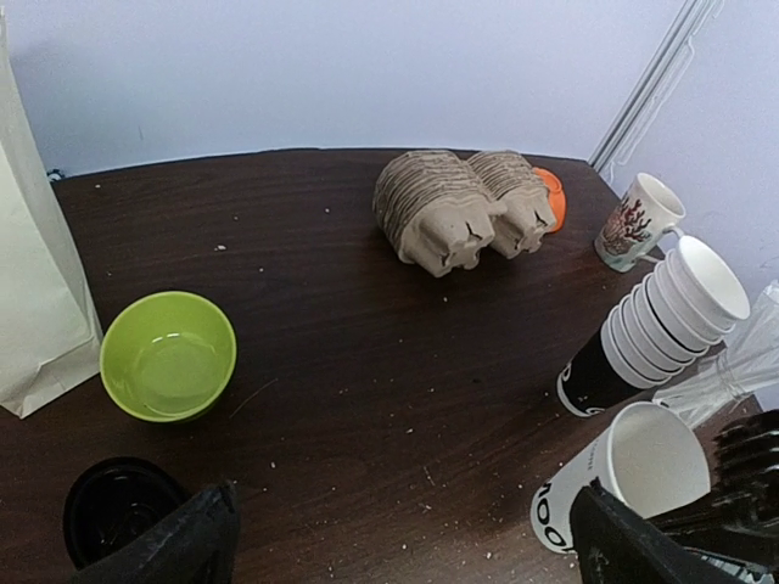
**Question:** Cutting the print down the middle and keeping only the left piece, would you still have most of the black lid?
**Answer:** yes

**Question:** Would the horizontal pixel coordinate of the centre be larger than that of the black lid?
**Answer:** yes

